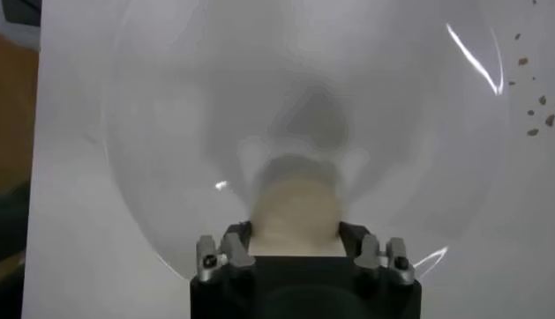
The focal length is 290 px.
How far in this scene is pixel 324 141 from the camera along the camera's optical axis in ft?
0.822

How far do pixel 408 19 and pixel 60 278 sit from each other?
365mm

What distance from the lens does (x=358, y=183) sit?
255mm

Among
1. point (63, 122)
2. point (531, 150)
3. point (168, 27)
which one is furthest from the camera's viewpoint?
point (531, 150)

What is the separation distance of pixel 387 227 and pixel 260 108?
154 mm

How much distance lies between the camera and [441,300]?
0.894 ft

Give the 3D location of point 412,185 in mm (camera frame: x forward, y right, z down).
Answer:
(256, 120, 23)

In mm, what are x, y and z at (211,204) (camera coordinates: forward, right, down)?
(252, -57, 38)

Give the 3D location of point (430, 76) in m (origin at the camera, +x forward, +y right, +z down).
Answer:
(0.244, 0.129, -0.070)

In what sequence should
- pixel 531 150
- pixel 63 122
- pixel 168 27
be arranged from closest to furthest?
pixel 168 27, pixel 63 122, pixel 531 150

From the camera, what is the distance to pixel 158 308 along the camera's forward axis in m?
0.259

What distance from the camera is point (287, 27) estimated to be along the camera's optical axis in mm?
236

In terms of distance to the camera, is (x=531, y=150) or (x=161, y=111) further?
(x=531, y=150)

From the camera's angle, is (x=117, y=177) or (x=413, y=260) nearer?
(x=117, y=177)

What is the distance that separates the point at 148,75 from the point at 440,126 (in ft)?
0.799

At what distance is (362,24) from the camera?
23.7cm

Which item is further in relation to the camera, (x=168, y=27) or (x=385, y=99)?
(x=385, y=99)

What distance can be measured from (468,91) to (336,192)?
140 millimetres

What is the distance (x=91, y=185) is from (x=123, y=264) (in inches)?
2.91

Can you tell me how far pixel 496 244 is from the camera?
269mm

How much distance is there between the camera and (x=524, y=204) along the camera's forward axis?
0.267m

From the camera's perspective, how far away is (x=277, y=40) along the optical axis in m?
0.237

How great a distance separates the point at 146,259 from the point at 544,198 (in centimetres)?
36.8
